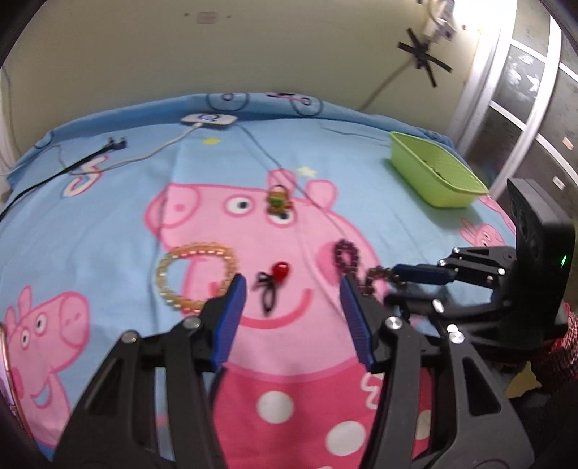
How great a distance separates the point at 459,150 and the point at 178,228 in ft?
2.730

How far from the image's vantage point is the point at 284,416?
0.103 m

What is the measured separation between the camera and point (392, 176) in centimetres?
32.8

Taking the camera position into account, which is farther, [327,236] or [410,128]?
[410,128]

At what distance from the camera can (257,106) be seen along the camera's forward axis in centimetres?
37.0

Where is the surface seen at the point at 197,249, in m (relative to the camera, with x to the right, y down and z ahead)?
(-0.080, 0.017, 0.175)

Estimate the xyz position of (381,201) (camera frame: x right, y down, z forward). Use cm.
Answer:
(11.6, -3.6, 27.2)

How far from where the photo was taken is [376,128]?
447 millimetres

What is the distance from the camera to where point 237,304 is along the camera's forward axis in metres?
0.100

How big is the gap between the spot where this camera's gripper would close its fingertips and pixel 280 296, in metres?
0.036

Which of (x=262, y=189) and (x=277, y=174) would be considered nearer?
(x=262, y=189)

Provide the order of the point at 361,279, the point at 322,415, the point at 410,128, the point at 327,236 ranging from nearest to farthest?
the point at 322,415 → the point at 361,279 → the point at 327,236 → the point at 410,128

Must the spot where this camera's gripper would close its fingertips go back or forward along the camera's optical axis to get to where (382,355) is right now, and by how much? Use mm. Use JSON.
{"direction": "back", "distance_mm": 66}

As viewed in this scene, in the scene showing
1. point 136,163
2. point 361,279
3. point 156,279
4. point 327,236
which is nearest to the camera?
point 156,279

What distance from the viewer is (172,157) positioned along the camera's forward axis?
0.843ft

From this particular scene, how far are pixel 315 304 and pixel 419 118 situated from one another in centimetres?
63.1

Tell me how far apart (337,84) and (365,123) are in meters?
0.108

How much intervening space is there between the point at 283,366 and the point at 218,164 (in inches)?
9.26

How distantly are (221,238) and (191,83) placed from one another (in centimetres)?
33.2

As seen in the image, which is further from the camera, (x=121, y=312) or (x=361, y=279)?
(x=361, y=279)

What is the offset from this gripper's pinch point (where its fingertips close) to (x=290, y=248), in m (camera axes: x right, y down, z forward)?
(-0.001, -0.018, 0.064)

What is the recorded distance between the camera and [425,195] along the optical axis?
0.292 m

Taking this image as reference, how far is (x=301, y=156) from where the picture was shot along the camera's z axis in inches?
12.17

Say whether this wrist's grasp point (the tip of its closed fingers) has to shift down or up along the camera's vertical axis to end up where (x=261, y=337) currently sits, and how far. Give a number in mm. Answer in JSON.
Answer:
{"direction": "down", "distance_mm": 39}

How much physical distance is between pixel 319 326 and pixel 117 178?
0.284 metres

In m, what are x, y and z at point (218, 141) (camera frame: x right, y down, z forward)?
(-0.110, -0.132, 0.306)

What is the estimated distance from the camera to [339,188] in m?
0.271
